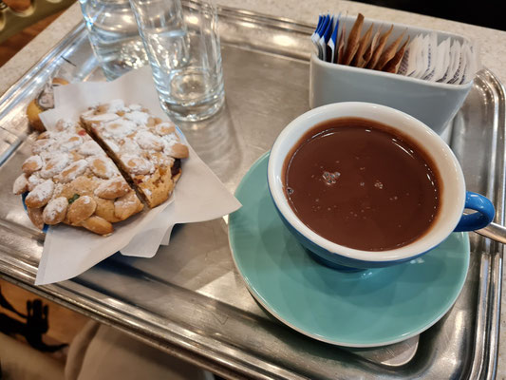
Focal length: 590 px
**Question:** How long is the hot chocolate cup at its longest point, in cm?
**Answer:** approx. 13.0 centimeters

**Question:** How much is the width of the almond cake slice at <74, 182>, in cm?
**Answer:** approx. 6.7 centimeters

**Question:** Does the hot chocolate cup fit in 4.5 centimeters of space side to side? Reply YES or NO.
**Answer:** NO

